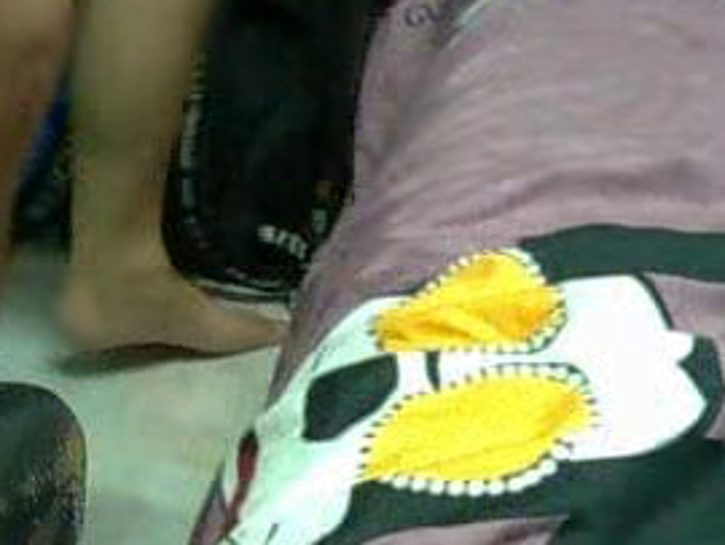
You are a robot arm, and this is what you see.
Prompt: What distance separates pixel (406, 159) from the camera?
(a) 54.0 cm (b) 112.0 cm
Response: a

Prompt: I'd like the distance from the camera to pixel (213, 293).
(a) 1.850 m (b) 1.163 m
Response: b

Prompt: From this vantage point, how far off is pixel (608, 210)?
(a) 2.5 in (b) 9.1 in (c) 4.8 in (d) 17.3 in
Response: d

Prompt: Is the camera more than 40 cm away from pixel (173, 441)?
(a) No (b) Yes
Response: b

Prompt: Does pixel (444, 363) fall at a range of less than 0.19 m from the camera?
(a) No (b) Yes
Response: a

